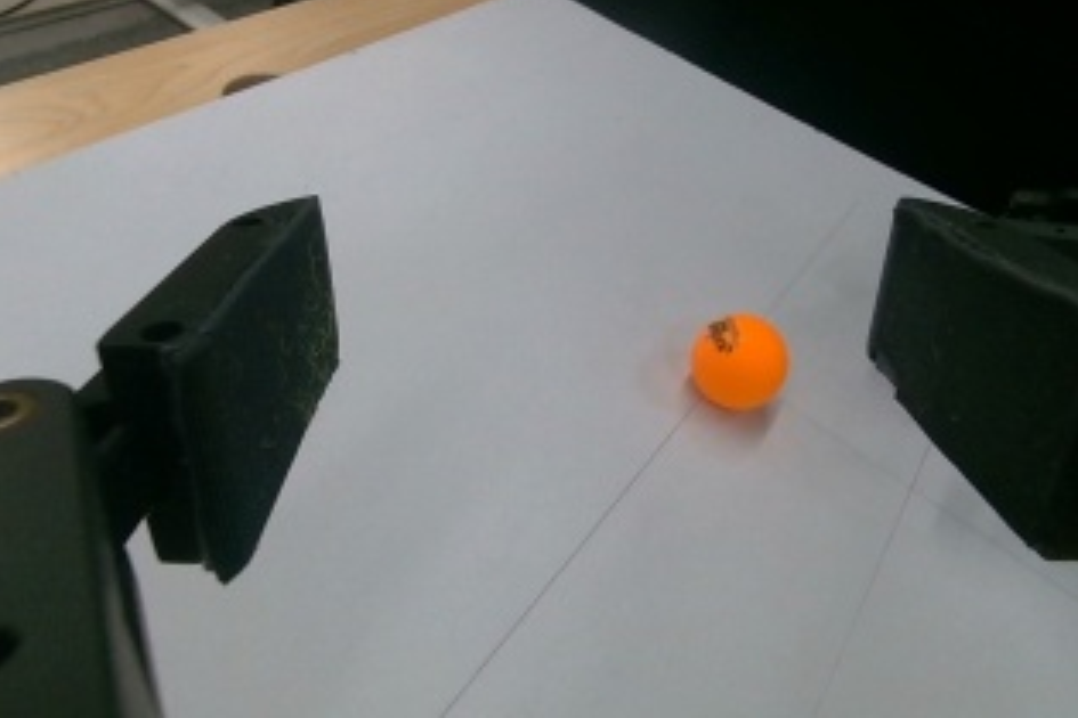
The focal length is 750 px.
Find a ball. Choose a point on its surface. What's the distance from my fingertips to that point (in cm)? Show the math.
Where the fingertips would meet: pixel (589, 275), depth ≈ 10.8 cm
Ball: pixel (740, 360), depth ≈ 29.8 cm
Ahead = object depth − fingertip depth = 29.8 − 10.8 = 19.0 cm
Right of the fingertips ≈ 6.9 cm
Down from the fingertips ≈ 2.6 cm
Straight-line distance = √(ahead² + right² + down²) = √(19.0² + 6.9² + 2.6²) = 20.4 cm
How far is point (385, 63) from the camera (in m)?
0.465
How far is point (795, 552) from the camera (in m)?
0.280
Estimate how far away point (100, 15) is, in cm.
169.3
